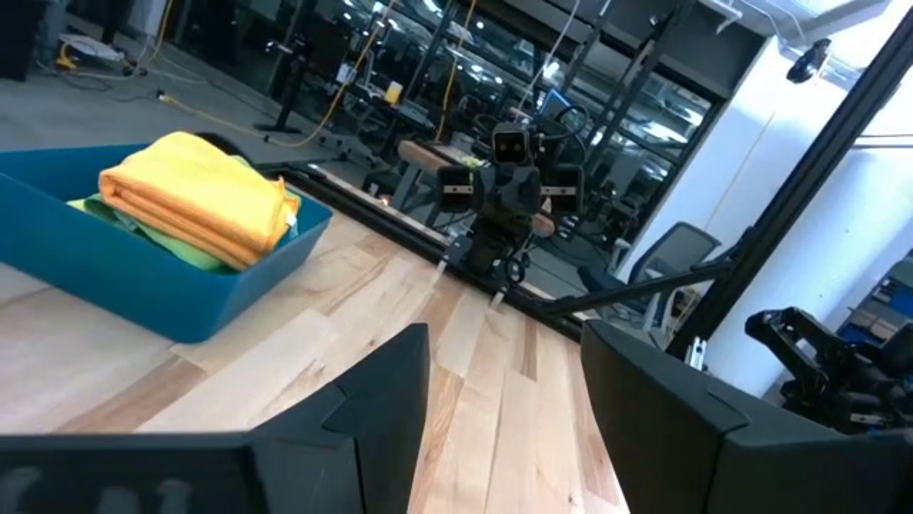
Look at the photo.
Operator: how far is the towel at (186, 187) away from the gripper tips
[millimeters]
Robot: Approximately 347 mm
